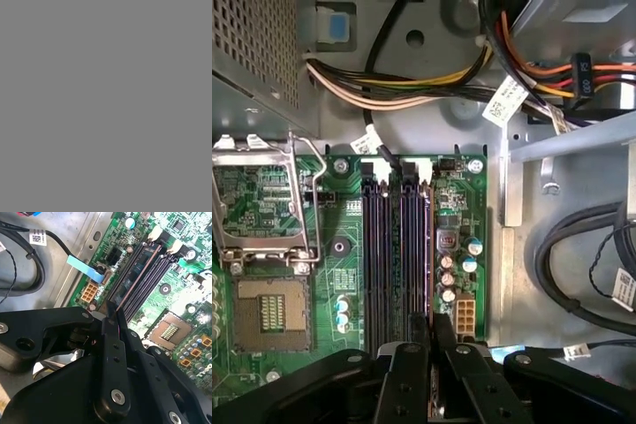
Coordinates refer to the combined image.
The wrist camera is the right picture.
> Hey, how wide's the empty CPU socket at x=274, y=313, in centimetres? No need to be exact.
Looks like 4 cm.
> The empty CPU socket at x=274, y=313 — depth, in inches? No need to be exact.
It's roughly 7 in from the lens.
